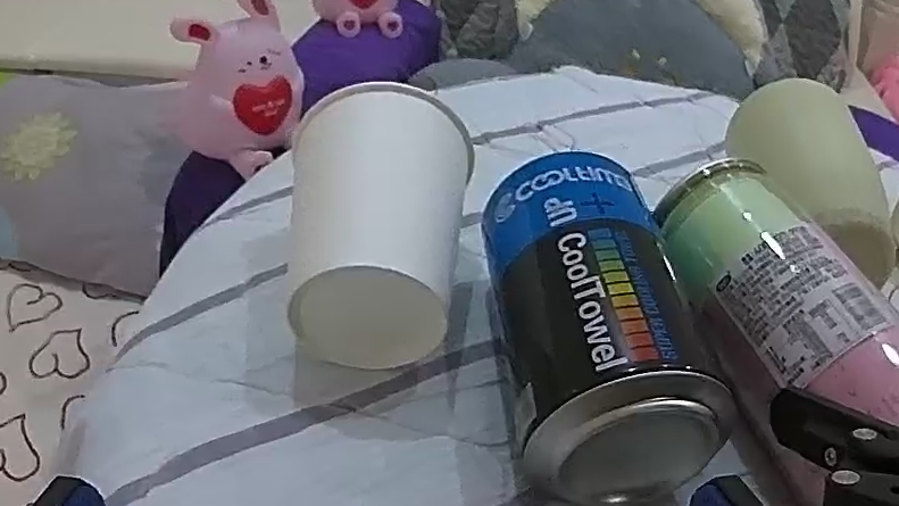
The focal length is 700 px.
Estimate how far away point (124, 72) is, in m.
1.039
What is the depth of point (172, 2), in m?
1.255
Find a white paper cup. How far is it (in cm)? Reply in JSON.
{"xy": [380, 150], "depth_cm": 24.0}
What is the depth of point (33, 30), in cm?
116.4
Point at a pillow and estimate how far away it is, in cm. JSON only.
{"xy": [39, 171], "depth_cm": 88.8}
